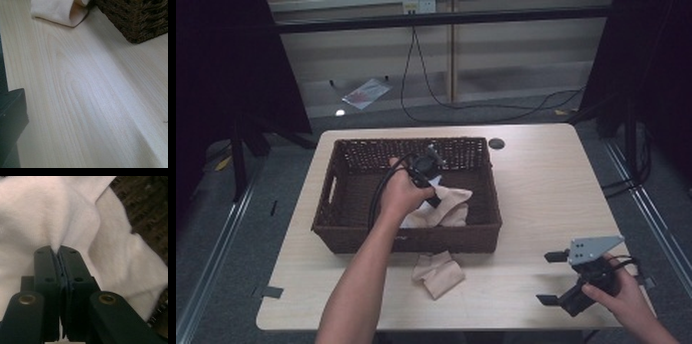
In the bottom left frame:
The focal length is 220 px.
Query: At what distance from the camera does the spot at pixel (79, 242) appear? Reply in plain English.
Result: The distance from the camera to the spot at pixel (79, 242) is 122mm.
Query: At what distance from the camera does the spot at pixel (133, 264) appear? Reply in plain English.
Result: The distance from the camera to the spot at pixel (133, 264) is 155mm.
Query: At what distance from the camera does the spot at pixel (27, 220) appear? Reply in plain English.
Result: The distance from the camera to the spot at pixel (27, 220) is 95mm.
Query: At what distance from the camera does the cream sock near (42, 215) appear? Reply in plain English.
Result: The distance from the camera to the cream sock near (42, 215) is 96mm.
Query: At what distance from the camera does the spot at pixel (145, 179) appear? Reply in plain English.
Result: The distance from the camera to the spot at pixel (145, 179) is 191mm.
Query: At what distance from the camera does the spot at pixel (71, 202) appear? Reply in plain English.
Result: The distance from the camera to the spot at pixel (71, 202) is 100mm.
